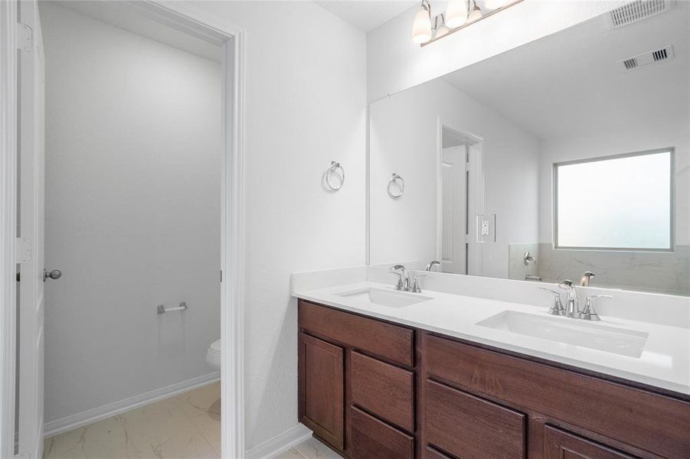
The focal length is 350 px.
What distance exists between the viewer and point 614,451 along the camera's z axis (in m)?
0.91

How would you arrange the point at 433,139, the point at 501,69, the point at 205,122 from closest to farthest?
the point at 501,69 → the point at 433,139 → the point at 205,122

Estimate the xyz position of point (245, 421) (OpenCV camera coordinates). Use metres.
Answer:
(-0.49, 0.95, 1.74)

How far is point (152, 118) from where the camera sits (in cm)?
245

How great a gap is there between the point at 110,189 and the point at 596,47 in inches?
106

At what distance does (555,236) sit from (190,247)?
235 cm

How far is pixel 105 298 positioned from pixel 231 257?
3.86 ft

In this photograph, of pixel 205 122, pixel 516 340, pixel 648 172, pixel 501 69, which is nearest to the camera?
pixel 516 340

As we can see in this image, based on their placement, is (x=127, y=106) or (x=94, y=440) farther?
(x=127, y=106)

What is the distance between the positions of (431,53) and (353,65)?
519 millimetres

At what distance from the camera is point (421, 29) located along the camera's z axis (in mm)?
1823

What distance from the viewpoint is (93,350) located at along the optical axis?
7.20 feet

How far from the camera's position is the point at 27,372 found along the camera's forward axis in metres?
1.36

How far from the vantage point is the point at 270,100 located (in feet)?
6.05

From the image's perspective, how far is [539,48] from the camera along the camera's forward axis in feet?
5.13

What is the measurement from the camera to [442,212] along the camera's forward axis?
1.98 meters

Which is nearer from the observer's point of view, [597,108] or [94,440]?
[597,108]

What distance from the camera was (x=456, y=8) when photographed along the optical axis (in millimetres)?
1702

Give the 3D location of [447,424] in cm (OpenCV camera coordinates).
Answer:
(36, 69, 126)

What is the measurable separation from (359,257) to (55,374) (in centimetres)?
190

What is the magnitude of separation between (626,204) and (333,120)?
1.49 metres

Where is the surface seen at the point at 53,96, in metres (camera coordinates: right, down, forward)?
(-1.69, -0.77, 2.05)

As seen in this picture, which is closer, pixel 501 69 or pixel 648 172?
pixel 648 172
